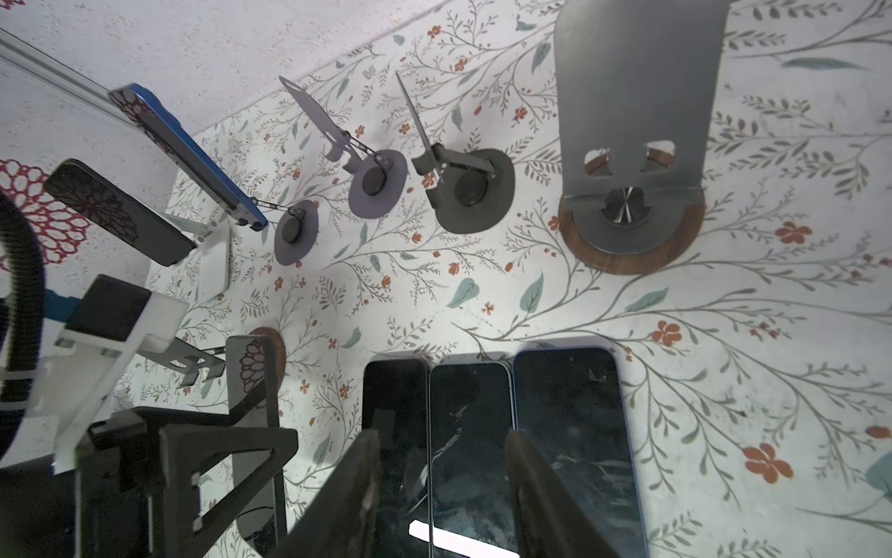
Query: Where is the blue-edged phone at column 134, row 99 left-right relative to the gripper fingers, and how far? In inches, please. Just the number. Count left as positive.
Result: 10
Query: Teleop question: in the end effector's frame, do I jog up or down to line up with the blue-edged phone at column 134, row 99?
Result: up
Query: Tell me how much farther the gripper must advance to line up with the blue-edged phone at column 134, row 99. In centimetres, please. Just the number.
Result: 22
